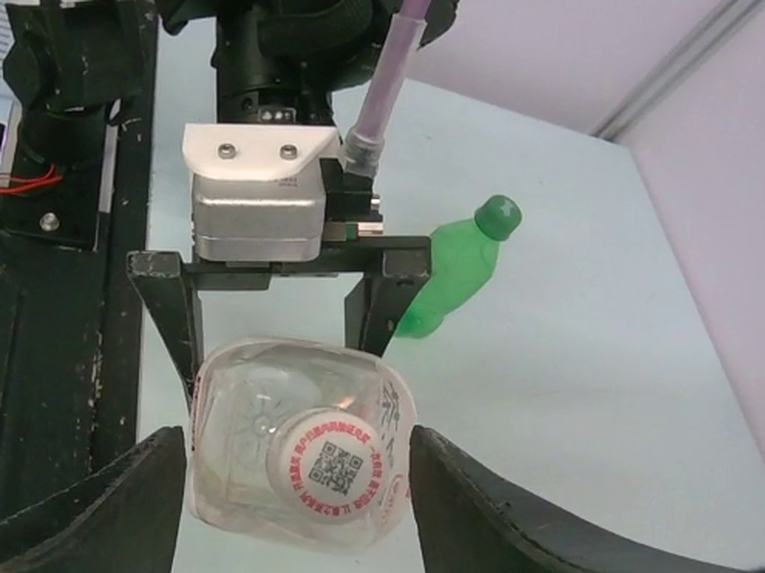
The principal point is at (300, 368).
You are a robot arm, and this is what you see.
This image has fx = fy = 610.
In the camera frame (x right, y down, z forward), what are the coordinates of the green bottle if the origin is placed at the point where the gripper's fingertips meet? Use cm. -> (13.0, -11.2, 31.7)
